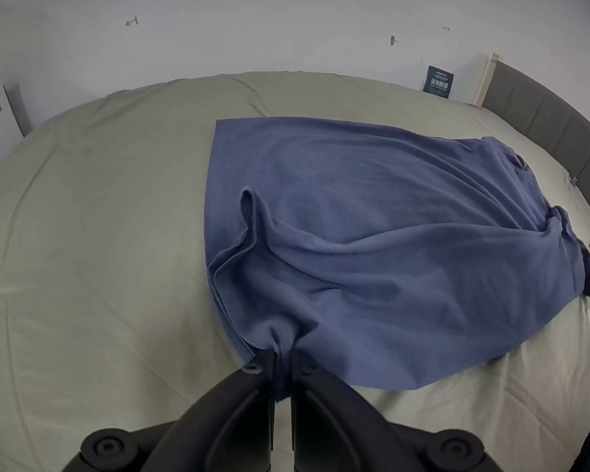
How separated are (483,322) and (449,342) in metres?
0.045

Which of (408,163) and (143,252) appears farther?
(408,163)

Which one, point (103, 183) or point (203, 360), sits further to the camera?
point (103, 183)

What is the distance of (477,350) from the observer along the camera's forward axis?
139 millimetres

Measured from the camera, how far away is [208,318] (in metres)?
0.149

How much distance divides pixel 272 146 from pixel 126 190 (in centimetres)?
18.3

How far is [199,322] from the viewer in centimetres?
14.6

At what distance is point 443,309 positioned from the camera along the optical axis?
6.17 inches

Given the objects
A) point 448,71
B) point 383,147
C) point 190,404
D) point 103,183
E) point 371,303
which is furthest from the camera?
point 448,71

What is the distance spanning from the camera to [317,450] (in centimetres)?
6.0

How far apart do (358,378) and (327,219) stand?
0.130 m

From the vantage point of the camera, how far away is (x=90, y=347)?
0.118m

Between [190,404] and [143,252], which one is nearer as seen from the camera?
[190,404]

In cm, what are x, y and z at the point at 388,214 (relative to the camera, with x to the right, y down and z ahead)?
(9.1, -2.2, 21.9)

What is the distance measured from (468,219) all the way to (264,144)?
26.2 centimetres

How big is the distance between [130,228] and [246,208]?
117mm

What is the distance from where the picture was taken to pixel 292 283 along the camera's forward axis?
15.8cm

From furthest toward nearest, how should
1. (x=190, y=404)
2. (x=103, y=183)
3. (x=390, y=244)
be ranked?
(x=103, y=183) > (x=390, y=244) > (x=190, y=404)

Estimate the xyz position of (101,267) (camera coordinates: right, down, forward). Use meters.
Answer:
(-0.171, 0.025, 0.161)

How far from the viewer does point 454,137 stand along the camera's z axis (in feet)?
1.419

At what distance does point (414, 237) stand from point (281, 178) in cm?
14.2

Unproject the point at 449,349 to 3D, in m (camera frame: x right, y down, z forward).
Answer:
(0.118, 0.082, 0.139)

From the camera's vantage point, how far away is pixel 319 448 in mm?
59
